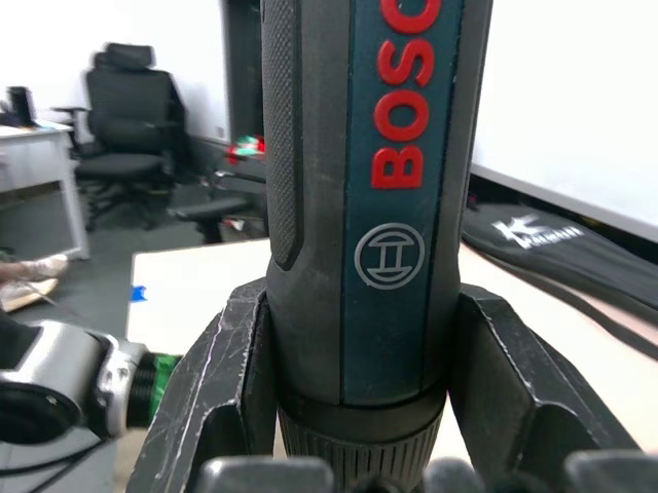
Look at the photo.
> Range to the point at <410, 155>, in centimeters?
6.1
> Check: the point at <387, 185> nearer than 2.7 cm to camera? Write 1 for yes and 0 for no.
0
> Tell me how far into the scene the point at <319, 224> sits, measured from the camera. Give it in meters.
0.063
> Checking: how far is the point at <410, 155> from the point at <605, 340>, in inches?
20.9
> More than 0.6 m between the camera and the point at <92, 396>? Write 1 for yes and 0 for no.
0
